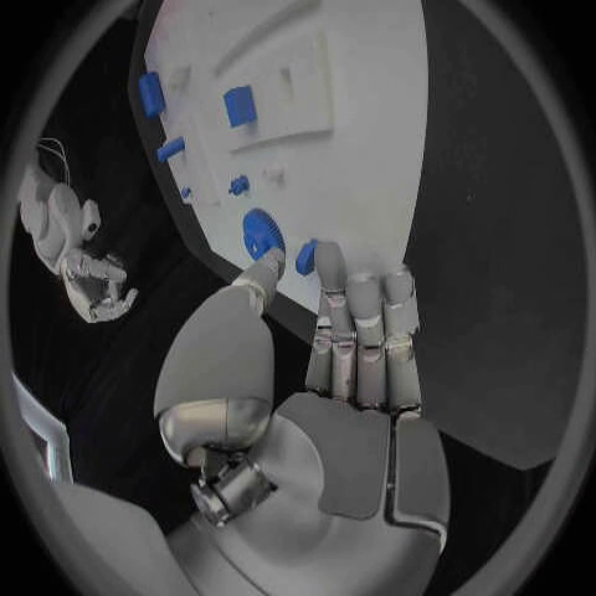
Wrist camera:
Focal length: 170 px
Point (366,222) and the small blue peg located at (307,257): how much farther off is the second one? [cm]
Answer:
around 2.8 centimetres
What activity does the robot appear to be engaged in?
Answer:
Handling parts on an assembly board.
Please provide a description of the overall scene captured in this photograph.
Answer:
A grey robotic hand with several jointed fingers reaches over a pale board on a dark surface. Blue parts, including a round ridged piece and several blocks, are spread over the board alongside white raised shapes. Another robotic hand is visible on the left against a black background.
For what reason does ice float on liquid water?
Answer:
Ice floats because it is less dense than liquid water.
